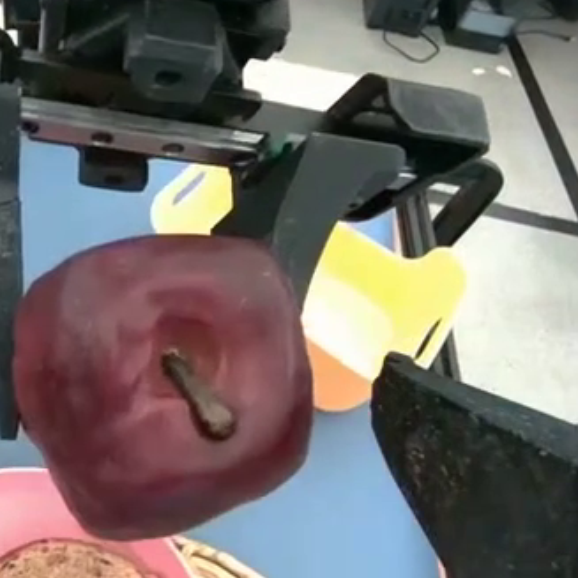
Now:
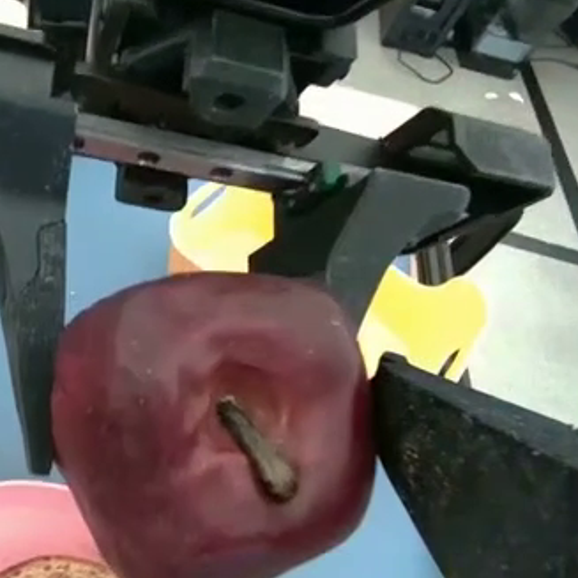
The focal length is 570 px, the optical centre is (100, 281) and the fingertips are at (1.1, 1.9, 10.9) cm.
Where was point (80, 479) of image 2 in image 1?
[38, 433]
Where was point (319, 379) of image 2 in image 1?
[253, 326]
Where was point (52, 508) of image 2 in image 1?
[46, 492]
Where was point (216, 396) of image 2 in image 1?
[160, 349]
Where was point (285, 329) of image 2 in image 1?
[220, 282]
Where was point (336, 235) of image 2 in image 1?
[281, 200]
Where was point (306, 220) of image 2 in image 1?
[257, 188]
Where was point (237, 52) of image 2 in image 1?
[169, 29]
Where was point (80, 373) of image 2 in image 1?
[31, 334]
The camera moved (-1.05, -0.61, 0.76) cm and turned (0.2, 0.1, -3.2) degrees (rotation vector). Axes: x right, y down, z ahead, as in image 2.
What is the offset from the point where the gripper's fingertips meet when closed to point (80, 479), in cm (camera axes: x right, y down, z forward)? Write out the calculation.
Match in image 1: (38, 433)
Lens distortion: small
Corrected for the turn = (38, 433) rotated by (-0.2, -0.1, 3.2) degrees = (28, 431)
Disparity in x = 28 − 80 = -52 px
Pixels from centre = 28 − 100 = -72 px
Depth = (focal length × move right − pixels from centre × move ahead) ÷ disparity = (570 × (-1.05) − (-72) × 0.76) ÷ (-52) = (-598.5 − (-54.72)) ÷ (-52) = -543.78 ÷ (-52) = 10.5 cm
Right of the camera = (x − centre x) × depth ÷ focal length = (80 − 100) × 10.5 ÷ 570 = -0.4 cm
Down from the camera = (y − centre y) × depth ÷ focal length = (479 − 281) × 10.5 ÷ 570 = 3.6 cm
From the fingertips = (right, down, depth) − fingertips = (-0.4, 3.6, 10.5) − (1.1, 1.9, 10.9) = (-1.5, 1.7, -0.4) cm
Between the fingers? maybe
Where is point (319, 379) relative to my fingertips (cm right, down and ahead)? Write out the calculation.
Match in image 1: (253, 326)
Lens distortion: small
Corrected for the turn = (253, 326) rotated by (-0.2, -0.1, 3.2) degrees = (249, 336)
Disparity in x = 249 − 319 = -70 px
Pixels from centre = 249 − 100 = 149 px
Depth = (focal length × move right − pixels from centre × move ahead) ÷ disparity = (570 × (-1.05) − 149 × 0.76) ÷ (-70) = (-598.5 − 113.24) ÷ (-70) = -711.74 ÷ (-70) = 10.2 cm
Right of the camera = (x − centre x) × depth ÷ focal length = (319 − 100) × 10.2 ÷ 570 = 3.9 cm
Down from the camera = (y − centre y) × depth ÷ focal length = (379 − 281) × 10.2 ÷ 570 = 1.8 cm
From the fingertips = (right, down, depth) − fingertips = (3.9, 1.8, 10.2) − (1.1, 1.9, 10.9) = (2.8, -0.1, -0.7) cm
Between the fingers? maybe
